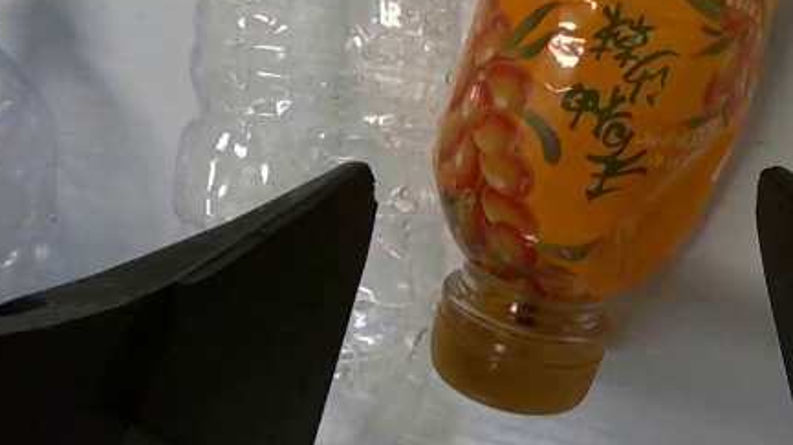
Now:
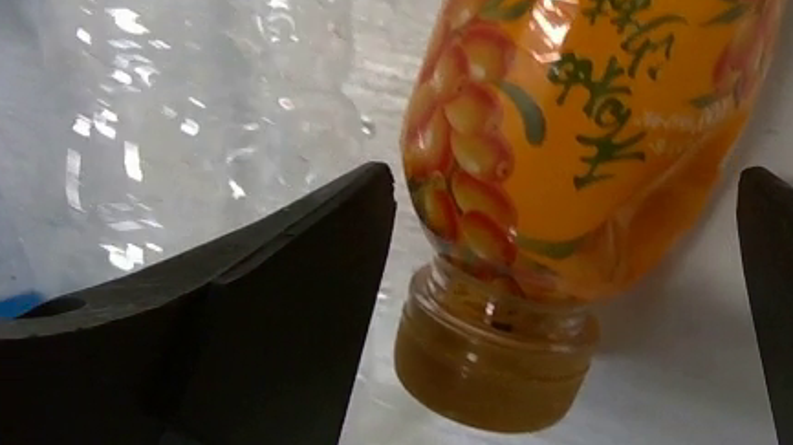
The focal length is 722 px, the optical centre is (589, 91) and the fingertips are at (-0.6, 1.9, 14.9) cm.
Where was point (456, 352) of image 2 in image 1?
[486, 345]
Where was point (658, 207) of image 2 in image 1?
[659, 215]
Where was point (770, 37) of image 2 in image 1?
[753, 62]
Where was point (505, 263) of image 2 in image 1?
[527, 265]
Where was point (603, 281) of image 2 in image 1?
[613, 280]
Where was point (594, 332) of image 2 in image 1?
[606, 325]
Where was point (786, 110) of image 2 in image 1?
[773, 125]
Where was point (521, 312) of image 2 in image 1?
[541, 308]
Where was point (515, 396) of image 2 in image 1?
[538, 383]
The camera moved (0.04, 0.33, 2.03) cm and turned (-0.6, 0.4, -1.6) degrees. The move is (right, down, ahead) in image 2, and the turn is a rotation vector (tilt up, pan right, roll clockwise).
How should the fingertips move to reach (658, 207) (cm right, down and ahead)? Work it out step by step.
In image 1: (659, 215)
Lens distortion: small
Corrected for the turn = (659, 215) rotated by (0.6, -0.4, 1.6) degrees = (650, 209)
Parallax in x = 650 - 658 = -8 px, too small to triangulate
Depth by eye ≈ 13.4 cm
Right of the camera = (x - centre x) · depth / focal length = (658 - 589) · 13.4 / 722 = 1.3 cm
Down from the camera = (y - centre y) · depth / focal length = (207 - 91) · 13.4 / 722 = 2.2 cm
Offset = (right, down, depth) - fingertips = (1.3, 2.2, 13.4) - (-0.6, 1.9, 14.9) = (1.9, 0.3, -1.5) cm
Between the fingers? yes
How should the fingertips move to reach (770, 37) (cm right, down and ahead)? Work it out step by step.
In image 1: (753, 62)
Lens distortion: small
Corrected for the turn = (753, 62) rotated by (0.6, -0.4, 1.6) degrees = (749, 59)
Parallax in y = 59 - 37 = 22 px
Pixels from centre = 59 - 91 = -32 px
Depth = (focal length · move down - pixels from centre · move ahead) / parallax = (722 · 0.33 - (-32) · 2.03) / 22 = (238.26 - (-64.96)) / 22 = 303.22 / 22 = 13.8 cm
Right of the camera = (x - centre x) · depth / focal length = (770 - 589) · 13.8 / 722 = 3.5 cm
Down from the camera = (y - centre y) · depth / focal length = (37 - 91) · 13.8 / 722 = -1.0 cm
Offset = (right, down, depth) - fingertips = (3.5, -1.0, 13.8) - (-0.6, 1.9, 14.9) = (4.1, -2.9, -1.1) cm
Between the fingers? no
